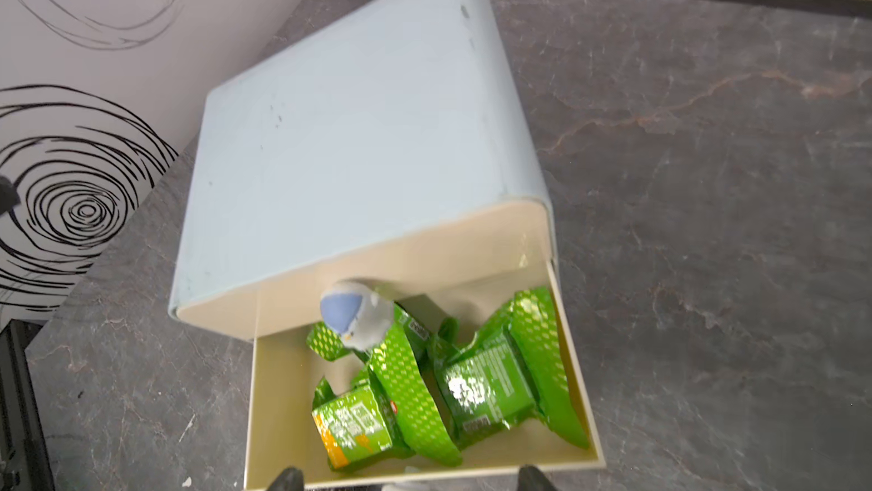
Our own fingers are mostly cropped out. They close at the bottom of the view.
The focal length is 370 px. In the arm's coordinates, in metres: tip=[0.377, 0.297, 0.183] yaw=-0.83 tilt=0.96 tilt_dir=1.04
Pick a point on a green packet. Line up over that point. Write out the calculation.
Green packet: at (352, 417)
Going straight down, the gripper lands at: (475, 470)
Error right in the image ~ -0.068 m
Error up in the image ~ 0.022 m
Image right, in the arm's axes = (cos(yaw), sin(yaw)) = (cos(-0.83), sin(-0.83)) = (0.675, -0.738)
Image up, in the arm's axes = (-sin(yaw), cos(yaw)) = (0.738, 0.675)
Move = error right * image right + error up * image up = -0.068 * (0.675, -0.738) + 0.022 * (0.738, 0.675) = (-0.030, 0.065) m
New position = tip + move = (0.377, 0.297) + (-0.030, 0.065) = (0.347, 0.362) m
Distance to move = sqrt((-0.030)**2 + 0.065**2) = 0.072 m
Lined up before moving (within 0.02 m)? 0.072 >= 0.02, so no
